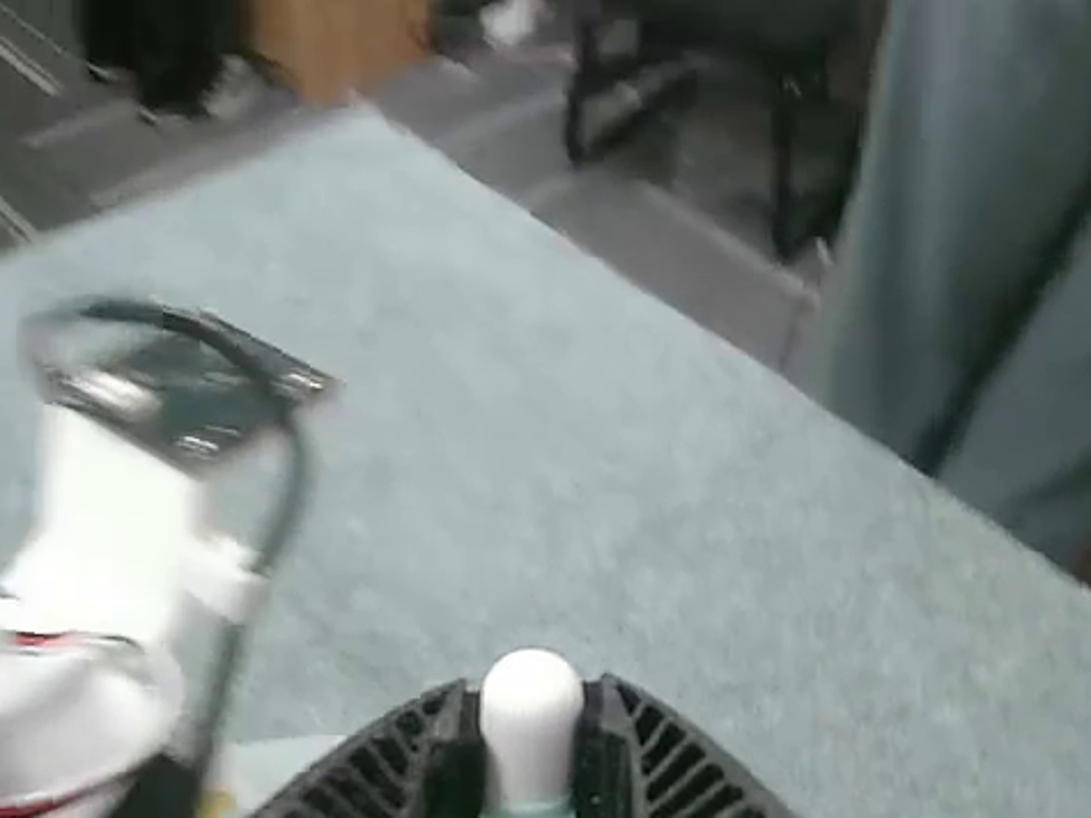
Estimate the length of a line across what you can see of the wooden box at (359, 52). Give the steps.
Actual span ≈ 30.0 cm
Opposite edges: (262, 52), (423, 52)
Span in the image = 423 − 262 = 161 px
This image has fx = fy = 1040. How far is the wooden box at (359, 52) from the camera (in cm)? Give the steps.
Distance from the camera = focal length × actual span ÷ span in the image = 1040 × 30.0 ÷ 161 = 193.8 cm
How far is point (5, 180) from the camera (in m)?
1.771
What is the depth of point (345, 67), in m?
1.953
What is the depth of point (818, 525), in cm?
51.1
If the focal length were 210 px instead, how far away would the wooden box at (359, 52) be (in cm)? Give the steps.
Distance from the camera = focal length × actual span ÷ span in the image = 210 × 30.0 ÷ 161 = 39.1 cm
